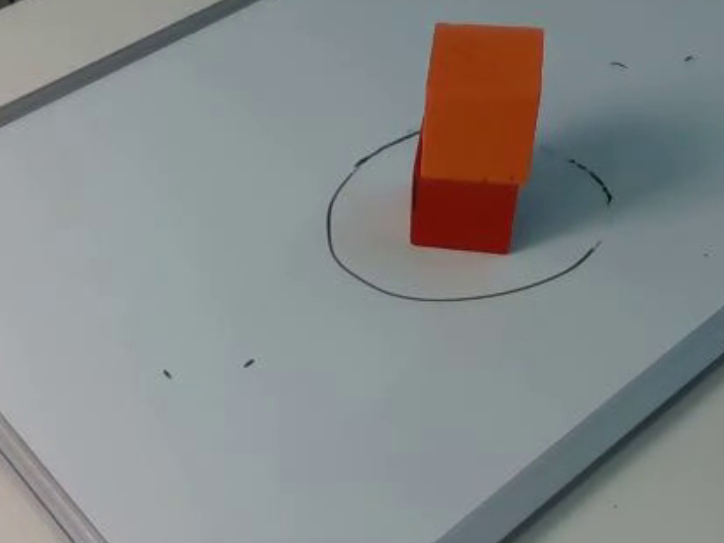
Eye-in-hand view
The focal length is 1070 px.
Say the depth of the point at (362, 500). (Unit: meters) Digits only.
0.445
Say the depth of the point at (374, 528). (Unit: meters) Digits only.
0.436
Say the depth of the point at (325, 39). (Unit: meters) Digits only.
0.682
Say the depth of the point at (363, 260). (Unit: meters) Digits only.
0.539
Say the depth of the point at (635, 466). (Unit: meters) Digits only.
0.459
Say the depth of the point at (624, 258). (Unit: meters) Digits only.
0.537
